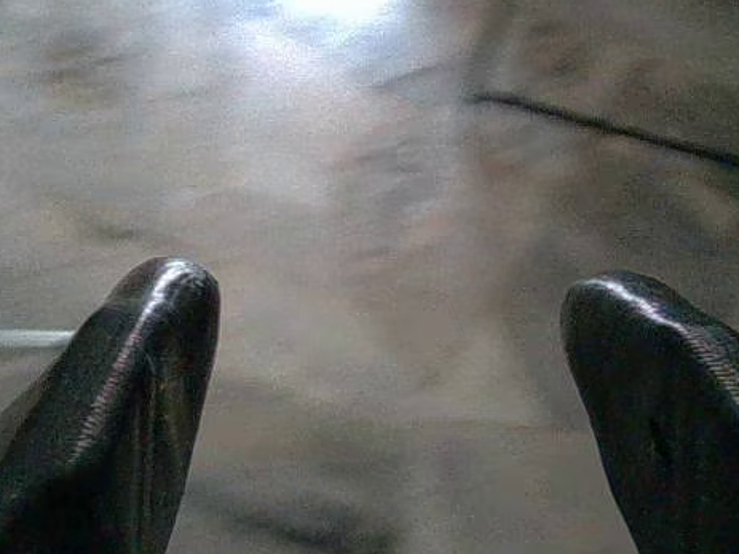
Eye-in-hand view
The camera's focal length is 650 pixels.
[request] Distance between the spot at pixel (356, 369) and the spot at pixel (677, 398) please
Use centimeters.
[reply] 75.8 centimeters.
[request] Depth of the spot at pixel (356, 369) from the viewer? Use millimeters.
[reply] 822 millimeters.
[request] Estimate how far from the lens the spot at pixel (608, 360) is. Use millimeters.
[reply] 90 millimeters.
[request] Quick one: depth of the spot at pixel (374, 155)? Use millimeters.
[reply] 983 millimeters.
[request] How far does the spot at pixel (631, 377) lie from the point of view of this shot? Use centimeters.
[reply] 8.3 centimeters.
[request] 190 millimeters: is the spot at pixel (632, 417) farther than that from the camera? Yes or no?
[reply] No.
